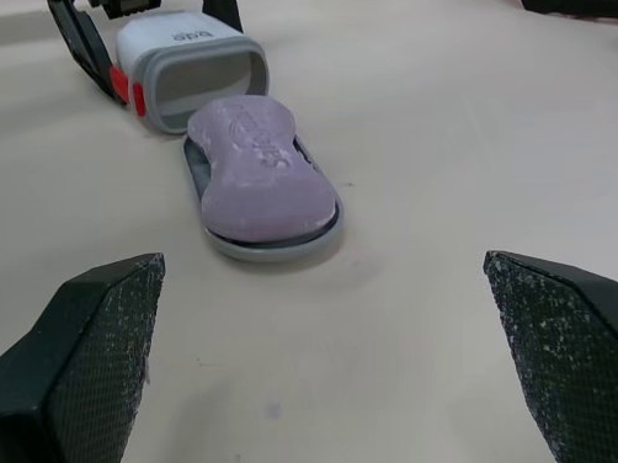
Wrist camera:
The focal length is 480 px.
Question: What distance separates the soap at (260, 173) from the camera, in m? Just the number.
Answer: 0.176

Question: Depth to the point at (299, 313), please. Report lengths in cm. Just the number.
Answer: 16.3

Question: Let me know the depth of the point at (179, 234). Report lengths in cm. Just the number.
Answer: 19.1

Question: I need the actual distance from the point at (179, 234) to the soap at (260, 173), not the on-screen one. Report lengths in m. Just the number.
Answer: 0.044

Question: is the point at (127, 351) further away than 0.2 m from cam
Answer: no

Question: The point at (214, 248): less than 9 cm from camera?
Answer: no

